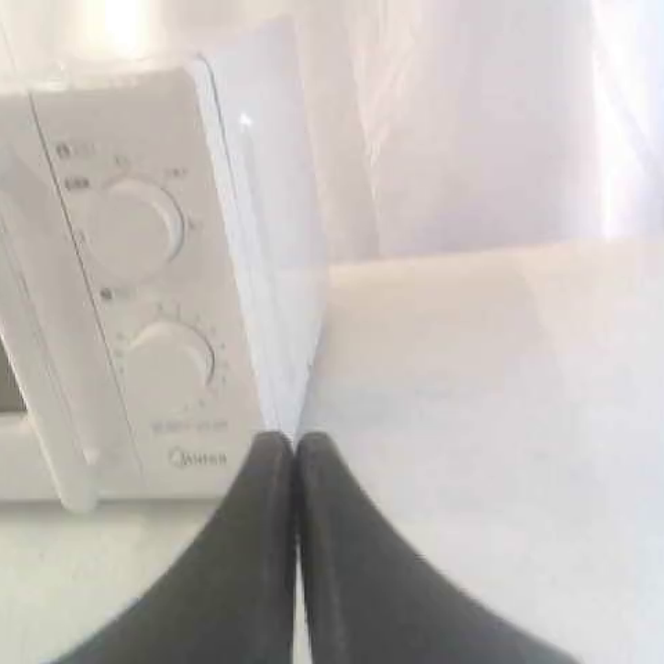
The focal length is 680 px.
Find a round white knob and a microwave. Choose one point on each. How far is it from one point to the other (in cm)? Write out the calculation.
Round white knob: pixel (136, 224), depth ≈ 33.2 cm
Microwave: pixel (83, 259), depth ≈ 34.8 cm
Gap in the image plane ≈ 3.4 cm
Depth gap = 34.8 - 33.2 = 1.6 cm
Distance = √(gap in the image plane² + depth gap²) = √(3.4² + 1.6²) = 3.8 cm
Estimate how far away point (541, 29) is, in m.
0.69
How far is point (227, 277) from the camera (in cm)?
34.6
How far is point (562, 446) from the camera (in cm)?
43.2
